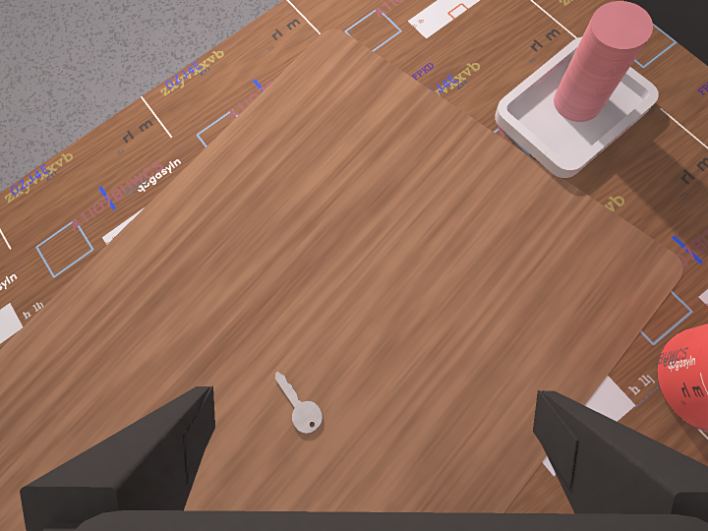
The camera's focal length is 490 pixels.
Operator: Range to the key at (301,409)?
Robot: Close to 14.5 inches.
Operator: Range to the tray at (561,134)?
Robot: Estimated at 16.2 inches.
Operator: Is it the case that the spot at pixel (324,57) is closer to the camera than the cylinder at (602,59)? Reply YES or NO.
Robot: NO
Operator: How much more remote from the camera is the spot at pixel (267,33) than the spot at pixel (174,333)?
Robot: Estimated 3.1 inches.
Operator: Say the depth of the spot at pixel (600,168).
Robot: Approximately 15.9 inches.
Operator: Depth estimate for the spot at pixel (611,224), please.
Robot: Somewhere near 15.3 inches.
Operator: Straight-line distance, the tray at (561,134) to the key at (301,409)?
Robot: Just about 12.1 inches.
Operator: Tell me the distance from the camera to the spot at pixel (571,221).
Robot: 15.5 inches or so.
